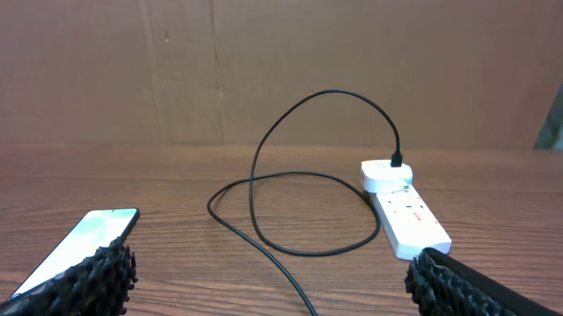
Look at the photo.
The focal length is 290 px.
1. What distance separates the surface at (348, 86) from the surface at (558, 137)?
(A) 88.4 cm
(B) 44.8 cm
B
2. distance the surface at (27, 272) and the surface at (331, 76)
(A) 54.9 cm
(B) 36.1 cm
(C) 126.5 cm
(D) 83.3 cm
A
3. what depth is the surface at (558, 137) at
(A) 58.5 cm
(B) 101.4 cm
A
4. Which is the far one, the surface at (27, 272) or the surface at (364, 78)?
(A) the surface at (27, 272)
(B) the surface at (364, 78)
B
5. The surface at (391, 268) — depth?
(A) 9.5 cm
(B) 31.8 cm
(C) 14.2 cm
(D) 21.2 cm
B
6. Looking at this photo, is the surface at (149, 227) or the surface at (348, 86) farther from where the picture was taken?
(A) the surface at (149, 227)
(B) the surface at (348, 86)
B
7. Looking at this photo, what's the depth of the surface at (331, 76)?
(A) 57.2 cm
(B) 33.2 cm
A
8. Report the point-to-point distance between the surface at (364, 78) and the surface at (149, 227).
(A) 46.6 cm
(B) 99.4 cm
A
